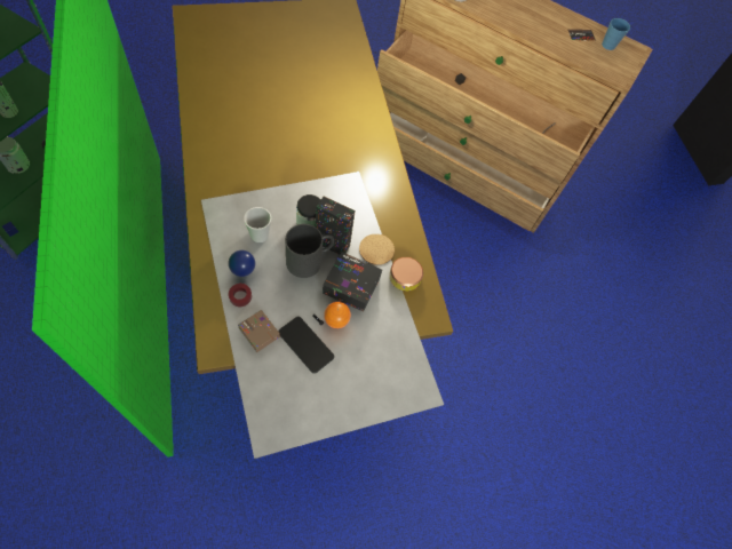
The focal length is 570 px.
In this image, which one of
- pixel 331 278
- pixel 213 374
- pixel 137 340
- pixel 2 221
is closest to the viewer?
pixel 331 278

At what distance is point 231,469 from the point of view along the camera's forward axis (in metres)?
1.927

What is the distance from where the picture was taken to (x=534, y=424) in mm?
2109

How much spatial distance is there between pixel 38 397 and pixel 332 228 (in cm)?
132.8

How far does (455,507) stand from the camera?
6.372 feet

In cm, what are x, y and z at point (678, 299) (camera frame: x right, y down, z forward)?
(135.1, 10.6, 244.0)

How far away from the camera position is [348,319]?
1.353 meters

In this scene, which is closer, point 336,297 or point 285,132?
point 336,297

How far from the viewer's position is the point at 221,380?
2.069 meters

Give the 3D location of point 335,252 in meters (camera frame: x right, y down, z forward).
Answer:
(-0.079, -0.058, 1.480)

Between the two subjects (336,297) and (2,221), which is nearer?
(336,297)

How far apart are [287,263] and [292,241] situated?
0.057m

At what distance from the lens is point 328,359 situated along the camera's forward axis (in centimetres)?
133.3

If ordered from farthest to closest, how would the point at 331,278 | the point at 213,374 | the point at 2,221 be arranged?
the point at 2,221
the point at 213,374
the point at 331,278

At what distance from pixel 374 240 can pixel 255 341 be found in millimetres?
419

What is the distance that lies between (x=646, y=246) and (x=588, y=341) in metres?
0.600

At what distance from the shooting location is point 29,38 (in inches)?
69.90

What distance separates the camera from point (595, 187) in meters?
2.695

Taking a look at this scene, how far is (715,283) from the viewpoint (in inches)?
98.42

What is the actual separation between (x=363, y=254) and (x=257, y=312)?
0.319m

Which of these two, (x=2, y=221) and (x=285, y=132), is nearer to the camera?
(x=285, y=132)

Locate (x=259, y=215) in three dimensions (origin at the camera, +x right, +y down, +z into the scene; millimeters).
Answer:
(-275, -152, 1454)

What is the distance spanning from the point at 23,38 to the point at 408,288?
1456mm
